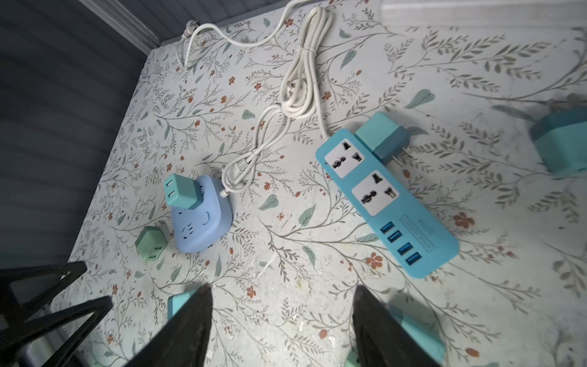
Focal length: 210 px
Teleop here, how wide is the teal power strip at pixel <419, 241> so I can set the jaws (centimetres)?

4.7 centimetres

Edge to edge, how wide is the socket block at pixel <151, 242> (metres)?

0.050 metres

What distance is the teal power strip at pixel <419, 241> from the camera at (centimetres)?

18.4 centimetres

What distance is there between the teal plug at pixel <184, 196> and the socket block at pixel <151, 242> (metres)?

0.137 metres

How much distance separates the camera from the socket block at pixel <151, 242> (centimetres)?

35.8 centimetres

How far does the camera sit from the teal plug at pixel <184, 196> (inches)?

11.5 inches

